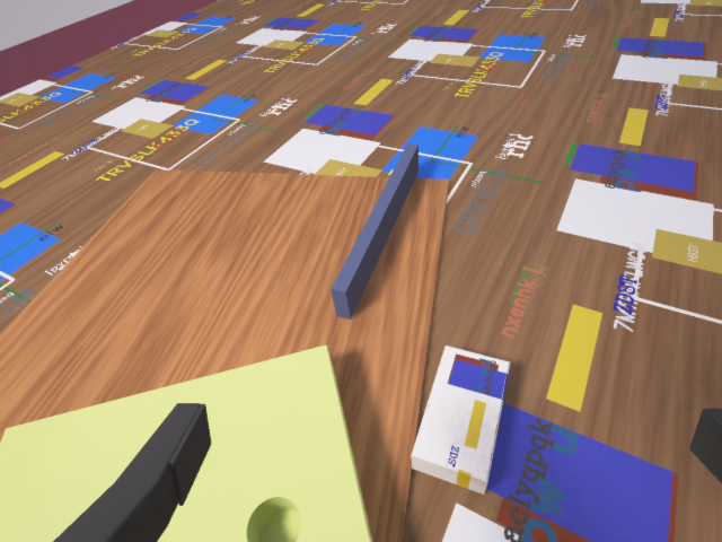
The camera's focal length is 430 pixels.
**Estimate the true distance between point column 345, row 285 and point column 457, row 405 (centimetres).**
8.3 cm.

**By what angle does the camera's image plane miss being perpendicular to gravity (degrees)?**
45°.

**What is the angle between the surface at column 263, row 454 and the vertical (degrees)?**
90°.

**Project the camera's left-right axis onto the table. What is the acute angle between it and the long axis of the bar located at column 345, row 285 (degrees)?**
70°.

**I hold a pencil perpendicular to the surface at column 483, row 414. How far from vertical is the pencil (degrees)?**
0°.

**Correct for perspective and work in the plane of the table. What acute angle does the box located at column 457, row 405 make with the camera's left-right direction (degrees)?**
68°.

